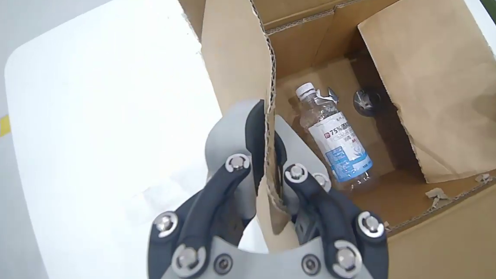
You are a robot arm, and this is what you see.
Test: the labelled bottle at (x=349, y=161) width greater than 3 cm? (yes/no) yes
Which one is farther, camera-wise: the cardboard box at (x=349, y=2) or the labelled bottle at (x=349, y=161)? I think the labelled bottle.
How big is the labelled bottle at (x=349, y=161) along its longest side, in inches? About 6.9 in, I think.
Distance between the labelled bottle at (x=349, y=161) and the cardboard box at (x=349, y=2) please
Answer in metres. Roughly 0.202 m in a straight line.
